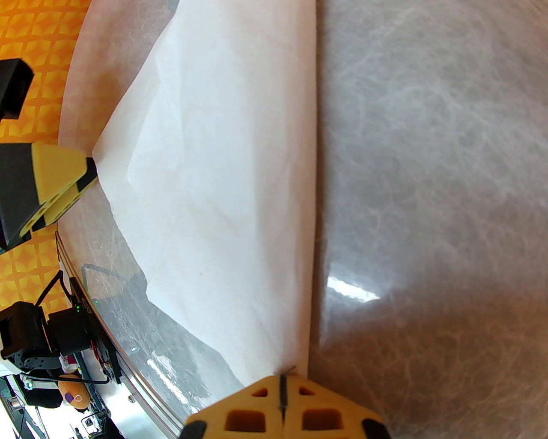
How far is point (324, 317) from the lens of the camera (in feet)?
0.266

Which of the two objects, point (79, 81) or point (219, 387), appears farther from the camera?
point (79, 81)

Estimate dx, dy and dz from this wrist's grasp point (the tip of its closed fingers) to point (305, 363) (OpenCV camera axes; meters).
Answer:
(0.007, -0.007, -0.002)

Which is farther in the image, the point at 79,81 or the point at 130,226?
the point at 79,81

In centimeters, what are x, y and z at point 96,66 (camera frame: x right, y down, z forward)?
(-18.7, -17.5, 20.6)

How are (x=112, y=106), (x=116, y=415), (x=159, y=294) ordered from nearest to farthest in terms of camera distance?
1. (x=159, y=294)
2. (x=112, y=106)
3. (x=116, y=415)

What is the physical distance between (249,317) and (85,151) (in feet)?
0.841

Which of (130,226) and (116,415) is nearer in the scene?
(130,226)

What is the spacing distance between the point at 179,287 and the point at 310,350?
70 mm

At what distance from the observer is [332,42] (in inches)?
2.55

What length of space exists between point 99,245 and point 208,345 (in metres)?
0.166

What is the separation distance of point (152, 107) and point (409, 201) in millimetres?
126

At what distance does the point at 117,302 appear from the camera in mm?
207

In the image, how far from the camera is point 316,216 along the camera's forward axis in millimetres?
78

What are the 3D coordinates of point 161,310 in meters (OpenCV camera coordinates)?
(-0.066, 0.042, 0.150)

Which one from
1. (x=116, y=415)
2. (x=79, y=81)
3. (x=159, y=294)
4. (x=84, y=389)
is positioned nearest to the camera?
(x=159, y=294)

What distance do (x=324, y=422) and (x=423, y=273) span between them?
0.167ft

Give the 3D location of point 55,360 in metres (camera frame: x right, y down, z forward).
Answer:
(-0.286, 0.160, 0.251)

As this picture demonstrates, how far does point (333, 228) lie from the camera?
7.5cm

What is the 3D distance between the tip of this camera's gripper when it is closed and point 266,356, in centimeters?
1.0

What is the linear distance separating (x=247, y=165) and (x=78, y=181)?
0.164 meters

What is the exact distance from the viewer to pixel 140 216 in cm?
14.4

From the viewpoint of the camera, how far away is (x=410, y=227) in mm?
62

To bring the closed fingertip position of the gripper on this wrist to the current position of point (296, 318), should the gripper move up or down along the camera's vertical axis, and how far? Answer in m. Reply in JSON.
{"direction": "up", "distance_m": 0.024}

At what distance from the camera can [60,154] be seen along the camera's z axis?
12.1cm

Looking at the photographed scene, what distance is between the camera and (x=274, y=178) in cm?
8.1

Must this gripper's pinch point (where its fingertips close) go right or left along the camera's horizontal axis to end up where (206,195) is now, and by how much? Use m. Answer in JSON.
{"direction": "left", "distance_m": 0.028}
